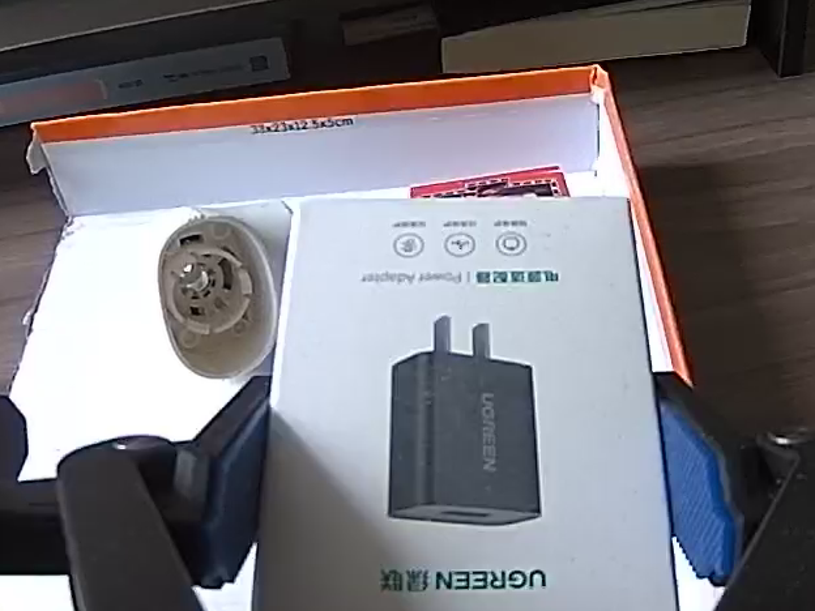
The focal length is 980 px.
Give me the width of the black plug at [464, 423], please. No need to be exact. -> roughly 0.02 meters
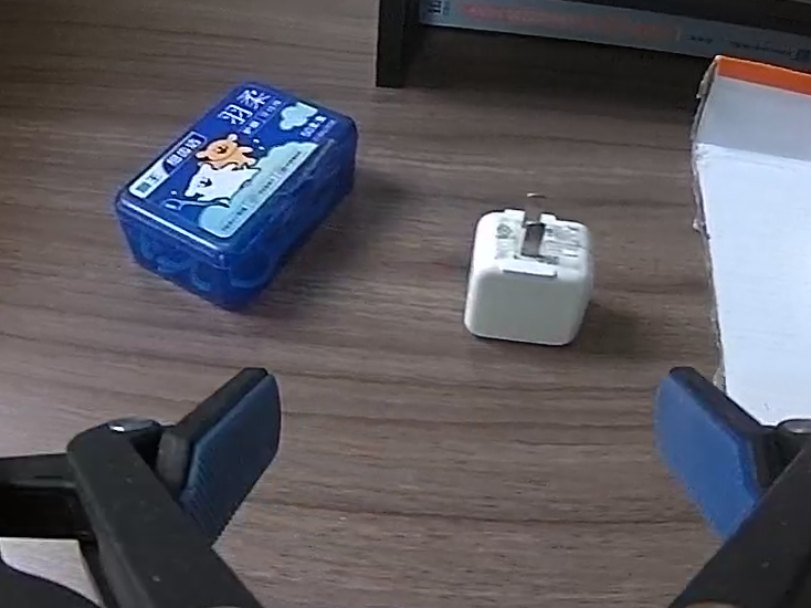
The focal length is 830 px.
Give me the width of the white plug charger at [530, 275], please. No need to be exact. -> roughly 0.04 meters
